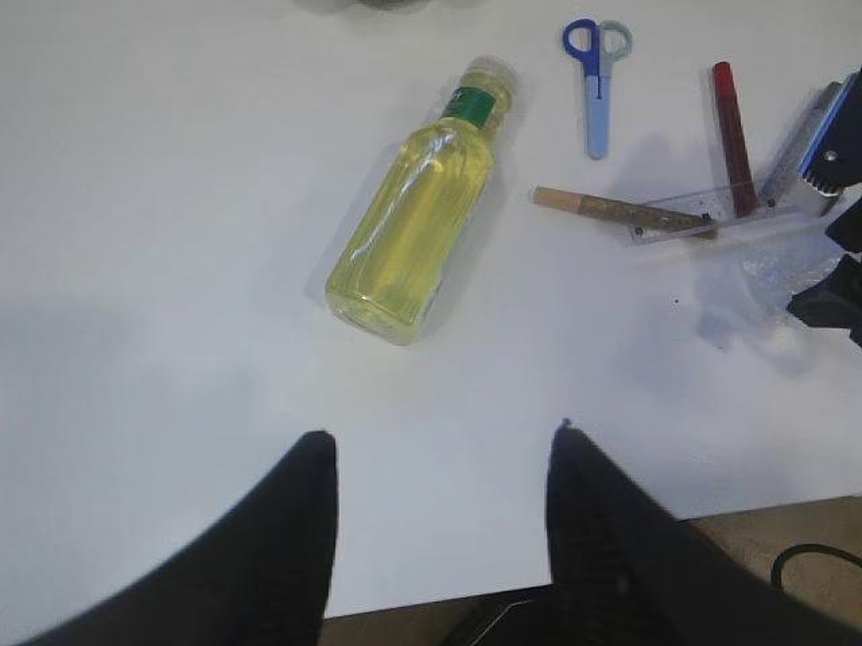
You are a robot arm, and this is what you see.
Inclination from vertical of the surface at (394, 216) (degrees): 85°
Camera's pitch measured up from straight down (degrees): 18°
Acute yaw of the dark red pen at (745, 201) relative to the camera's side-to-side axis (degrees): 89°
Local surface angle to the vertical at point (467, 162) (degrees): 73°
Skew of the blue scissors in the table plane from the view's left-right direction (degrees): 90°
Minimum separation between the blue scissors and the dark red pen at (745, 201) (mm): 63mm
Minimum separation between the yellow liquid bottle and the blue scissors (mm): 47mm
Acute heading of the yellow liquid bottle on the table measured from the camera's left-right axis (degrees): 66°
